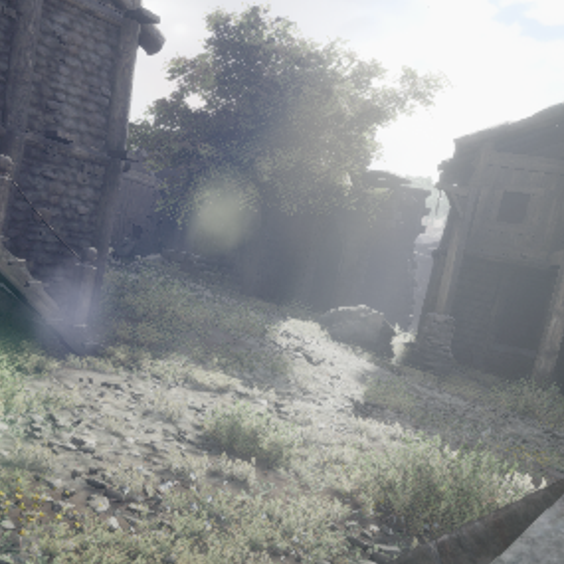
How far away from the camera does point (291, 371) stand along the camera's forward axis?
504 inches

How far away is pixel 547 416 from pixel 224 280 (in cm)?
1732

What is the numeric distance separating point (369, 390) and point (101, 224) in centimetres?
635

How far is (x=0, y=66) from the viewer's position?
10.6m

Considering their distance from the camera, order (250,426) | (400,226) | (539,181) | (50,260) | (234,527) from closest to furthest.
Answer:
(234,527), (250,426), (50,260), (539,181), (400,226)

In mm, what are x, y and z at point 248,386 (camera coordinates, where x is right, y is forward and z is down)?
(-661, 10842, 1748)

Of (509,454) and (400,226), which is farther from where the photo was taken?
(400,226)

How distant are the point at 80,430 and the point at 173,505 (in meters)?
1.85

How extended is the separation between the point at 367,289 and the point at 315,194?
24.9 feet

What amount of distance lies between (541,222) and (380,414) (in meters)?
11.0

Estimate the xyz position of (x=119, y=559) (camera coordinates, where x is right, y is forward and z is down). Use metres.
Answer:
(-1.15, 4.35, 1.92)

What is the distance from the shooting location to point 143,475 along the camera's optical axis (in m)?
6.15

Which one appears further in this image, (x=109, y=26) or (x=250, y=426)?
(x=109, y=26)

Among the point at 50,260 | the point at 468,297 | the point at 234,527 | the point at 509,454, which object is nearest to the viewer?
the point at 234,527

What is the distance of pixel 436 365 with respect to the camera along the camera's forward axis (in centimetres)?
1844

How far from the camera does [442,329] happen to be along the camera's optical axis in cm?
1854

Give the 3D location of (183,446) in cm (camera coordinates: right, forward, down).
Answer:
(-120, 735, 190)

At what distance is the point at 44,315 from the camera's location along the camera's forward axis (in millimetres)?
9700

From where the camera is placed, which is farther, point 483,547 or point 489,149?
point 489,149

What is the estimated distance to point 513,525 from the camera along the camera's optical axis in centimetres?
400

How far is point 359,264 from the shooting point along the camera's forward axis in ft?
94.3

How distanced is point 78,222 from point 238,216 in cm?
1347

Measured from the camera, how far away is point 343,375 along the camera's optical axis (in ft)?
46.7
